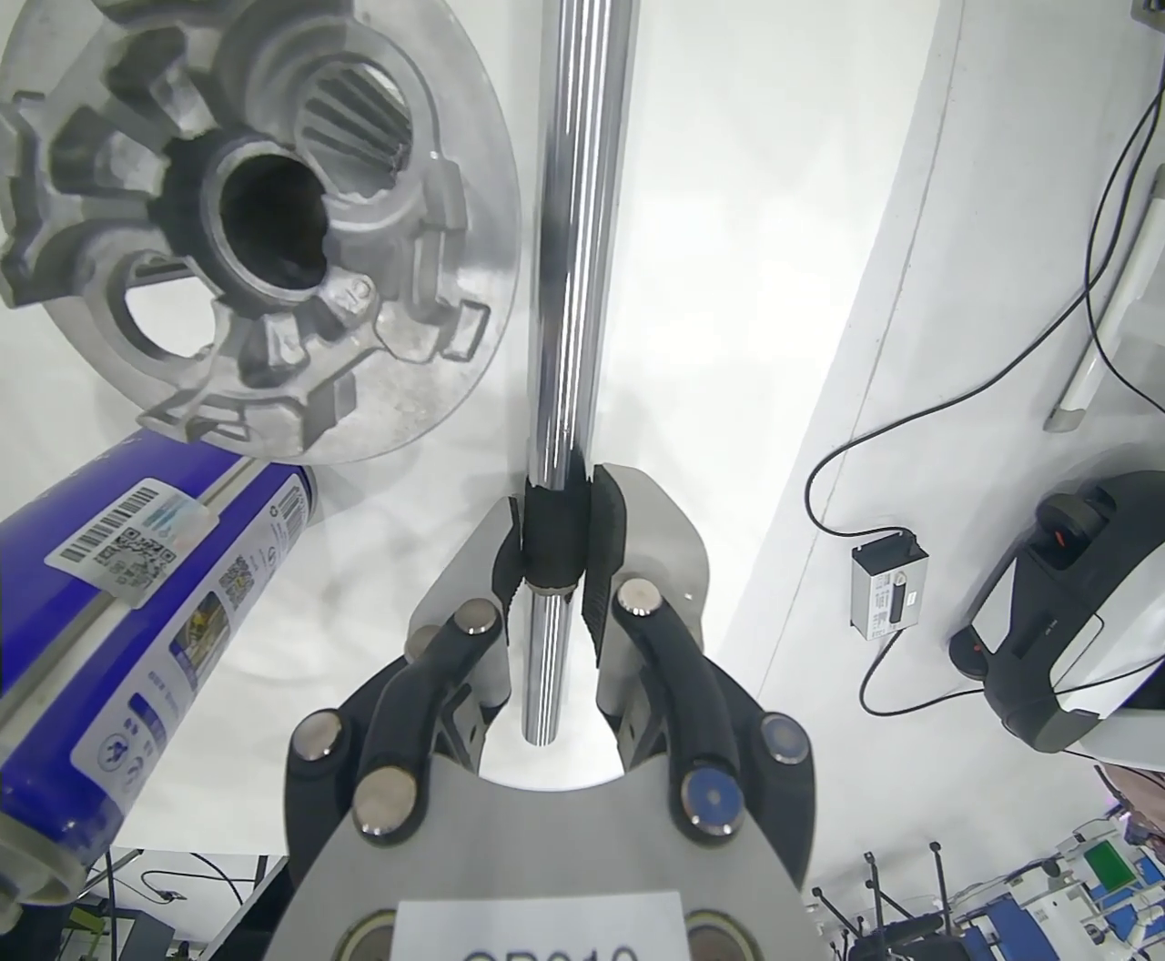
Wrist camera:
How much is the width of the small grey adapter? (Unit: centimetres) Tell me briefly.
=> The small grey adapter: about 14.4 cm.
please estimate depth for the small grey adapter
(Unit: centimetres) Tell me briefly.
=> About 86.1 cm from the camera.
